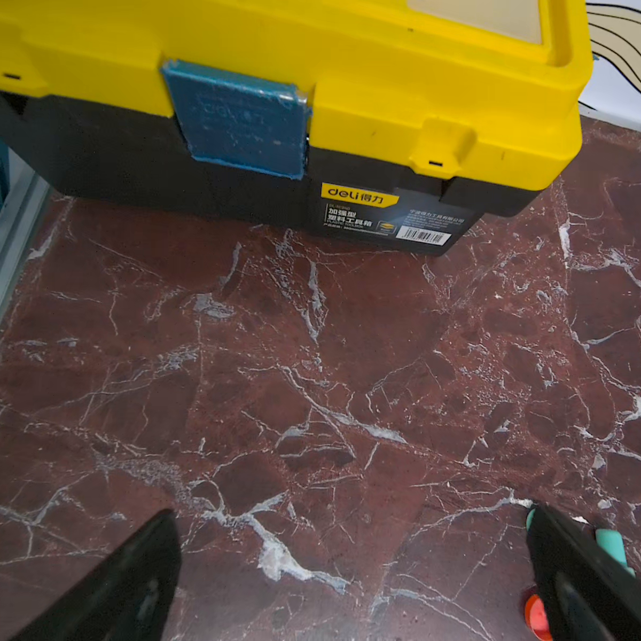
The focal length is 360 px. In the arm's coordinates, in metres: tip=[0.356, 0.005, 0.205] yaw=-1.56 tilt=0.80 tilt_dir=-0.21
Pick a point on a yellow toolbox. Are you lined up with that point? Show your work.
Yellow toolbox: pixel (343, 84)
Where the gripper would land if lowered vertically: (302, 470)
Offset right in the picture: about 0.000 m
Offset up in the picture: about 0.169 m
Picture right, in the arm's axes = (cos(yaw), sin(yaw)) = (cos(-1.56), sin(-1.56)) = (0.011, -1.000)
Picture up, in the arm's axes = (-sin(yaw), cos(yaw)) = (1.000, 0.011)
Move = offset right * picture right + offset up * picture up = 0.000 * (0.011, -1.000) + 0.169 * (1.000, 0.011) = (0.169, 0.002) m
Goal = tip + move = (0.356, 0.005) + (0.169, 0.002) = (0.525, 0.007) m
Distance to move = sqrt(0.169^2 + 0.002^2) = 0.169 m
Lined up (within 0.02 m)? 0.169 >= 0.02, so no
